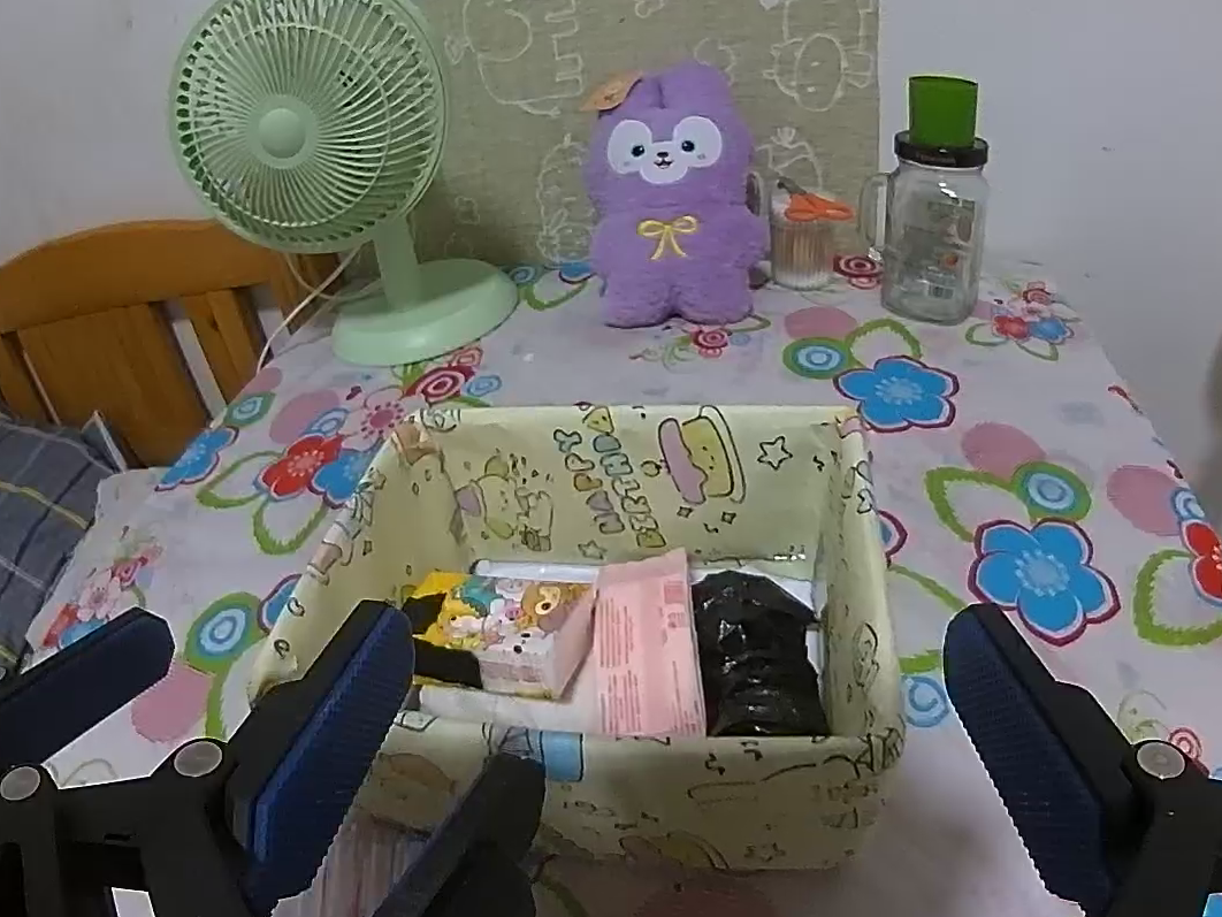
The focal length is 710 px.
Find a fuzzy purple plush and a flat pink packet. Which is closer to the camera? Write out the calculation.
Fuzzy purple plush: pixel (676, 201), depth ~ 51.8 cm
Flat pink packet: pixel (644, 644), depth ~ 25.6 cm
Comparison: 25.6 < 51.8
Answer: flat pink packet
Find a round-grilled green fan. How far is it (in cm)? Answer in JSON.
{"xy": [314, 145], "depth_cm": 39.9}
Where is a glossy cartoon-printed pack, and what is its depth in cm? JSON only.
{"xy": [511, 635], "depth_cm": 24.0}
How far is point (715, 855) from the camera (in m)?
0.20
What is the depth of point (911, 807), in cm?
22.8
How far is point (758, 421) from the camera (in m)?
0.28
